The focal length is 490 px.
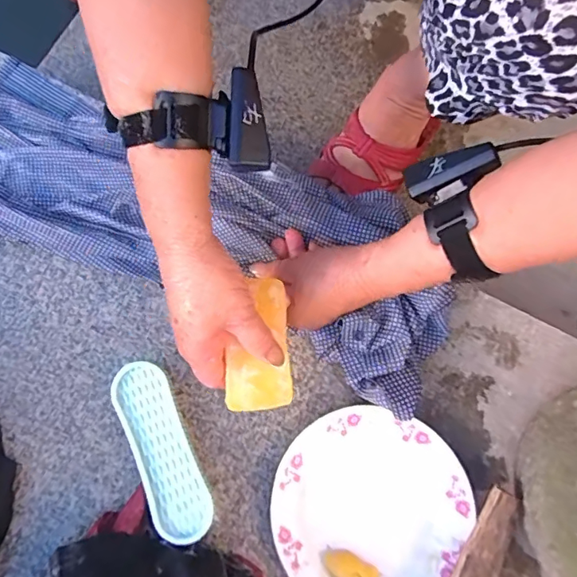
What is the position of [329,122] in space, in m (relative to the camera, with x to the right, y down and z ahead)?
(0.052, -0.214, 0.620)

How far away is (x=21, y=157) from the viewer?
48.2cm

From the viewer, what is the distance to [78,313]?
471 mm

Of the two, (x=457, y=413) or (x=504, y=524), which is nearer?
(x=504, y=524)

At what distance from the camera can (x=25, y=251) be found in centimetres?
47.7

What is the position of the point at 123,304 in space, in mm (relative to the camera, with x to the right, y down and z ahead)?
(-165, 16, 477)

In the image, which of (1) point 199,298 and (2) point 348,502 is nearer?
(1) point 199,298

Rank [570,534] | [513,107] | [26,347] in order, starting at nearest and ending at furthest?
[513,107] → [570,534] → [26,347]

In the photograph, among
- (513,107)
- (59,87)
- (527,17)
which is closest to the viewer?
(527,17)

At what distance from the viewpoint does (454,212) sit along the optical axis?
13.98 inches

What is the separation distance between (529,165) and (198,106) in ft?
0.725

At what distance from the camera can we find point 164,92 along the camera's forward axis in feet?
0.988

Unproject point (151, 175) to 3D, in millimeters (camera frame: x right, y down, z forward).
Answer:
(-92, -76, 315)

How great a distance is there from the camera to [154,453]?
16.66 inches

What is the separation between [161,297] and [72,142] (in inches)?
7.67

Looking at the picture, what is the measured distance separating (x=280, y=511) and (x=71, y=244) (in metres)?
0.321

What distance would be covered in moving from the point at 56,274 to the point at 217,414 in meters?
0.214

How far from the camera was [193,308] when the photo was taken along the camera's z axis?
334 mm

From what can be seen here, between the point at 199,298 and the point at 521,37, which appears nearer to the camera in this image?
the point at 521,37

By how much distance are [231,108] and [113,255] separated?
219 millimetres

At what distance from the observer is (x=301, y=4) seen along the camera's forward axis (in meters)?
0.656

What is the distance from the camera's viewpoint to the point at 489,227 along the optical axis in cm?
33.5

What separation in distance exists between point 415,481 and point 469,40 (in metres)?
0.364
